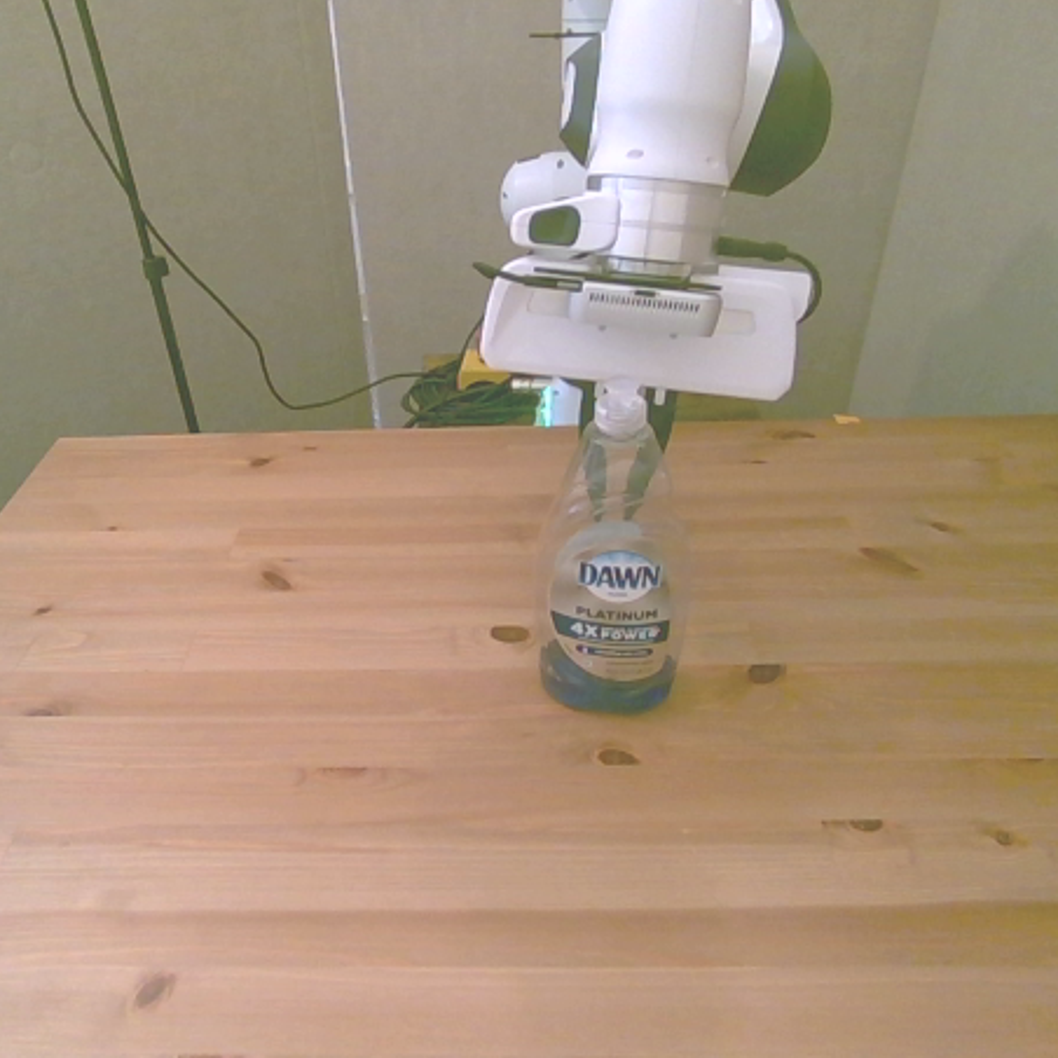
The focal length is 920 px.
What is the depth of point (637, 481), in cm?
61.5
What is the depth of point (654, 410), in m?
0.599
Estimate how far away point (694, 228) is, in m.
0.539
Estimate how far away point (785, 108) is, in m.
0.594
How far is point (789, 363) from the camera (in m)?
0.570
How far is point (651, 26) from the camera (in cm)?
50.9
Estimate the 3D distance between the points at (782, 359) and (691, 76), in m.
0.175
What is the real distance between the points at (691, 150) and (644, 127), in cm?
3.0
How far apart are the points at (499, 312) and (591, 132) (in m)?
0.128
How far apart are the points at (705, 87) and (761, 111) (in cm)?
10.2
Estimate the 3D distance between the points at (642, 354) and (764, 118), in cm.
17.6
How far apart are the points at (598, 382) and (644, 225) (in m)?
0.107
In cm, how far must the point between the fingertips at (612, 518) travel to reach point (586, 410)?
8.1
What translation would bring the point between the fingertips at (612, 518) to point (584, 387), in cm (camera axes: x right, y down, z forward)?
-2.4, -8.7, -3.4
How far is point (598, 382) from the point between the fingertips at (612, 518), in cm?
9.8
